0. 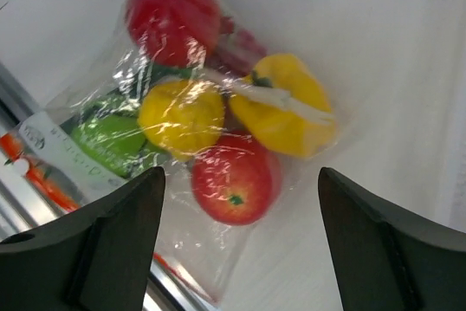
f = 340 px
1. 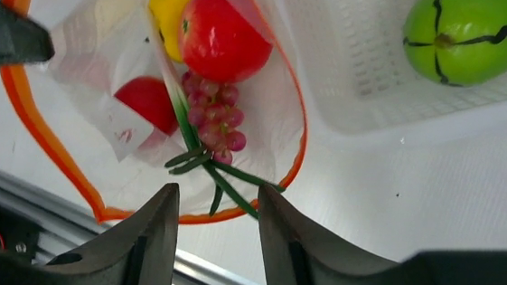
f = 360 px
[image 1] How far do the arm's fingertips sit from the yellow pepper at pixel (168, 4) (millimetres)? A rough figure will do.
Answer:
233 mm
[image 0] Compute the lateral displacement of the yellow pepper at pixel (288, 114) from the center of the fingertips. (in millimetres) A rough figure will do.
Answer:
35 mm to the right
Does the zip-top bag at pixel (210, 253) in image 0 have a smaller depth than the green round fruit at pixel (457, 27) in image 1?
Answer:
Nope
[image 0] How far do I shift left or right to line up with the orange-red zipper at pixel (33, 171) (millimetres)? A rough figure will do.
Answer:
196 mm to the left
